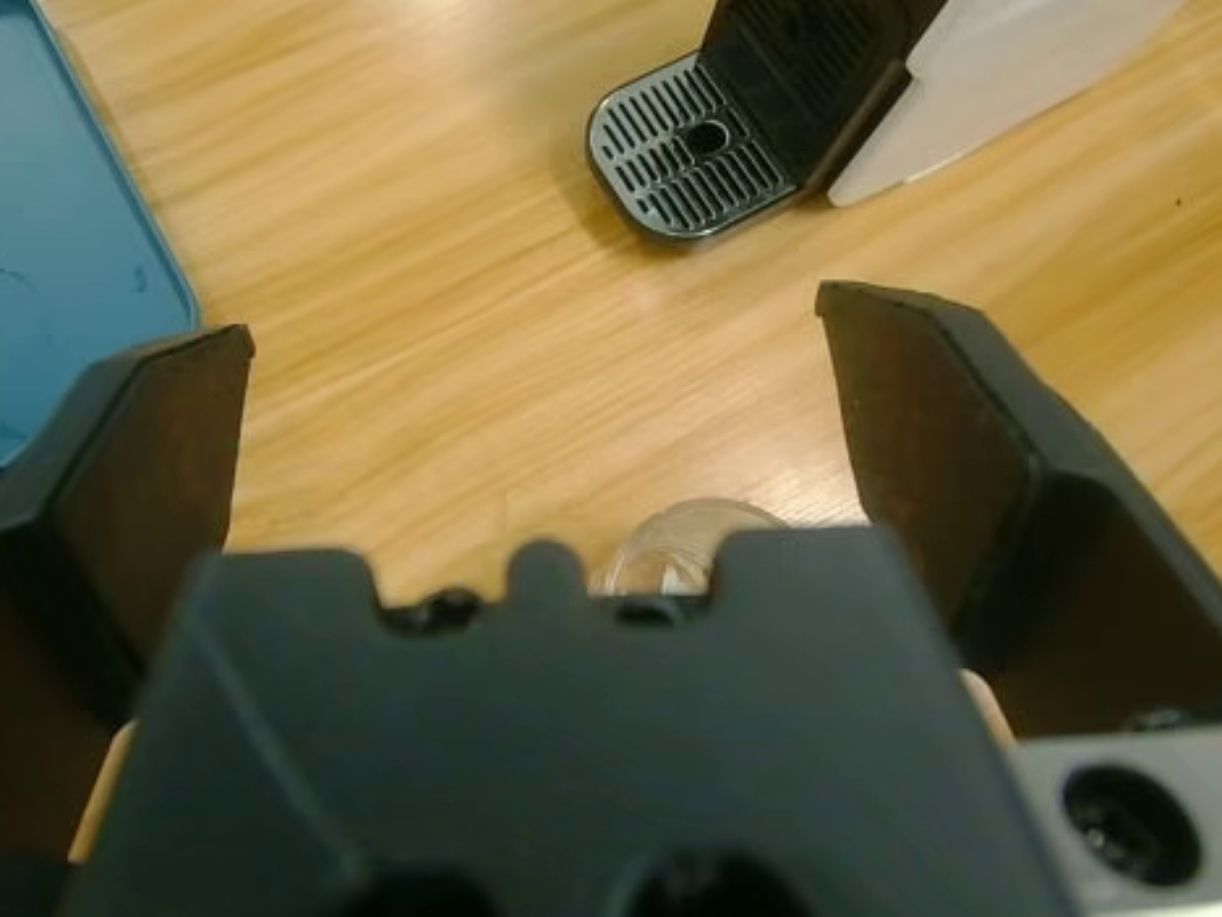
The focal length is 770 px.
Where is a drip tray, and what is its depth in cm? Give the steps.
Position in the image: (677, 152)
Opposite edges: (633, 85), (727, 226)
Size in pixels = √((727 - 633)² + (226 - 85)²) = 169 px
Actual size ≈ 8.0 cm
Depth = focal length · actual size / size in pixels = 770 · 8.0 / 169 = 36.4 cm
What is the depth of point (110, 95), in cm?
37.4
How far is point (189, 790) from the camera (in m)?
0.045
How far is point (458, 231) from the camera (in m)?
0.361
